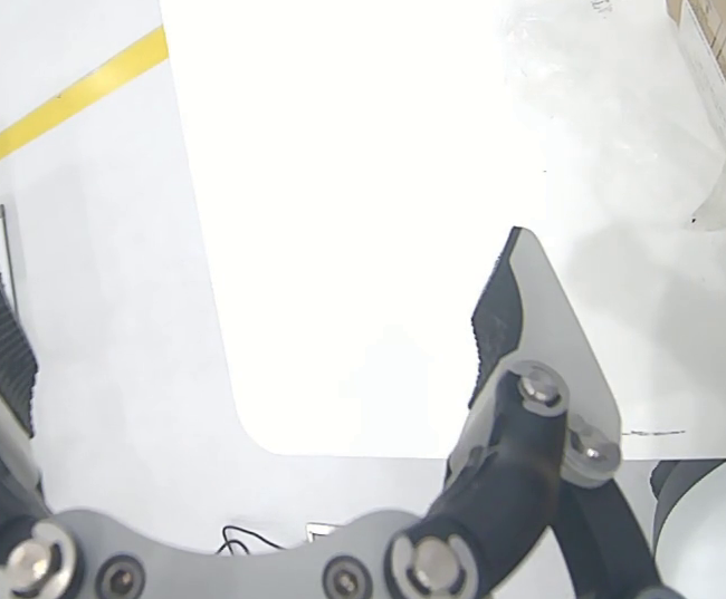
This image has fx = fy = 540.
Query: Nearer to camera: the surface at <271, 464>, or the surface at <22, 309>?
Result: the surface at <271, 464>
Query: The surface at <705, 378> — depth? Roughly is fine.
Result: approx. 0.4 m
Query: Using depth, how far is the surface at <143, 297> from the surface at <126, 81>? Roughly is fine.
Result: approx. 0.6 m
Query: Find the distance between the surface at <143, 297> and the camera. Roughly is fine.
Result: approx. 1.4 m
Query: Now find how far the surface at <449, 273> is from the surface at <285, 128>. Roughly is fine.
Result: approx. 0.2 m
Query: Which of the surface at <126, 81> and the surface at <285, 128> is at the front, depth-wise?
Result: the surface at <285, 128>
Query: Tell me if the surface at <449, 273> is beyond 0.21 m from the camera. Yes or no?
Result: yes
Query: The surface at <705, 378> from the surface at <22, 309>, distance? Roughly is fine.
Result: approx. 1.9 m
